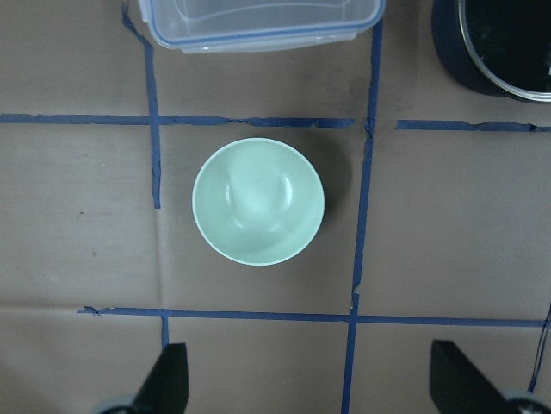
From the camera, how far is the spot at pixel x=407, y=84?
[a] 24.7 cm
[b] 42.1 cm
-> b
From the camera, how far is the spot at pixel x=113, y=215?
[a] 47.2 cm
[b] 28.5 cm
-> a
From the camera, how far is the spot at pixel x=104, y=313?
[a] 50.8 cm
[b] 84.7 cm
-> a
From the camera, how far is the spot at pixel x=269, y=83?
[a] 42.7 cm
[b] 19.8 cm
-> a
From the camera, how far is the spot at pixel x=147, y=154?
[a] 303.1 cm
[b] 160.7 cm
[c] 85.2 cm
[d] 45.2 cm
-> d
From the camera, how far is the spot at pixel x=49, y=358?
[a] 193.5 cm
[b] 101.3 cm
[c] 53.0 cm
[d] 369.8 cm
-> c
